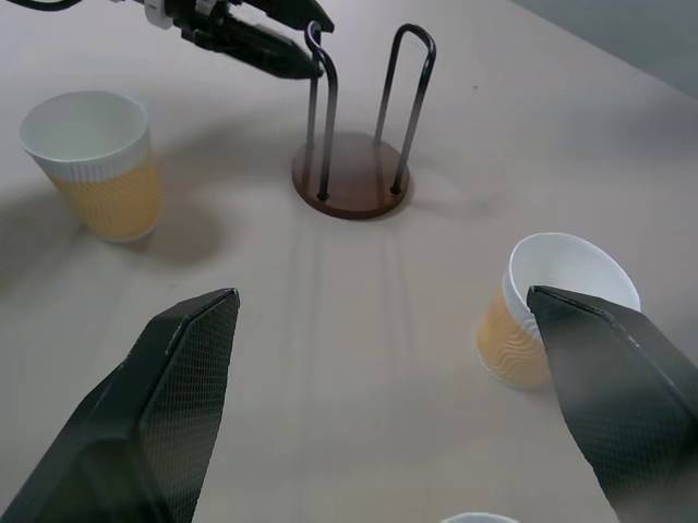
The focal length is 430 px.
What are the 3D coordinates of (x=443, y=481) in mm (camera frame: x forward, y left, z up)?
(238, -56, -123)

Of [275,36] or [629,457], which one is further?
[275,36]

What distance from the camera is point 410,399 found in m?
0.266

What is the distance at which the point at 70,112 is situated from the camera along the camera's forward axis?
27.7 cm

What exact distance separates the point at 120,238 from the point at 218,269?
7.4cm

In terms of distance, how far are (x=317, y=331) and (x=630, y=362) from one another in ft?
0.752

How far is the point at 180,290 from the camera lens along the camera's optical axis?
29.4cm

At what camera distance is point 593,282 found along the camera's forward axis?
9.71 inches

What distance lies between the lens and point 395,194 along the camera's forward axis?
36.4cm

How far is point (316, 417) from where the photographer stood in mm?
252

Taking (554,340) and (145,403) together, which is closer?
(145,403)

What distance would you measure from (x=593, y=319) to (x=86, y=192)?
28.5 centimetres

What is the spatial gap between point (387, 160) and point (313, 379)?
0.702 ft

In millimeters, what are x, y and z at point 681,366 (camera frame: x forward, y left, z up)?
(66, -52, -16)

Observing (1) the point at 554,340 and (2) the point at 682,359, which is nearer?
(2) the point at 682,359

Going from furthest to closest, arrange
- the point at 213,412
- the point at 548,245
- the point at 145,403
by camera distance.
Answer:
the point at 548,245 > the point at 213,412 > the point at 145,403

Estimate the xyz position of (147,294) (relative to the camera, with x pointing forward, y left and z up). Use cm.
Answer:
(28.9, 13.2, -2.3)

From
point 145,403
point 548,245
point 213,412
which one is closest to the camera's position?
point 145,403

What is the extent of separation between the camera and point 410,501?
9.04 inches

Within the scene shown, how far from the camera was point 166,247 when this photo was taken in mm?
314

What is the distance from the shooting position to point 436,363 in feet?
0.929

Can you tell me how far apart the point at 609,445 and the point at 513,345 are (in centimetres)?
18.5

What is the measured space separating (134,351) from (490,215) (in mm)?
346
